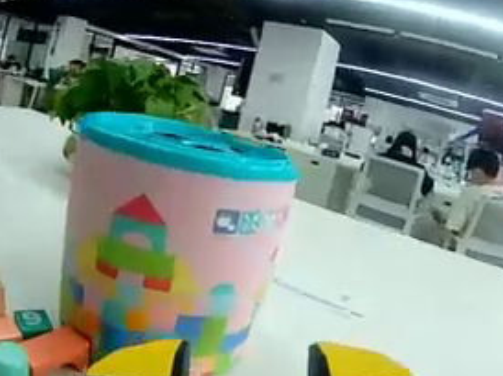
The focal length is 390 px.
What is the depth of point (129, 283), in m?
0.27
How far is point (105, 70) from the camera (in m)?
0.70
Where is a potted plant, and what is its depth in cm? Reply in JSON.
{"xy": [112, 85], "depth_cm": 71.7}
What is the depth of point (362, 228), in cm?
102.9
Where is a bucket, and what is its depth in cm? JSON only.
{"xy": [177, 217], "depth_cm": 25.8}
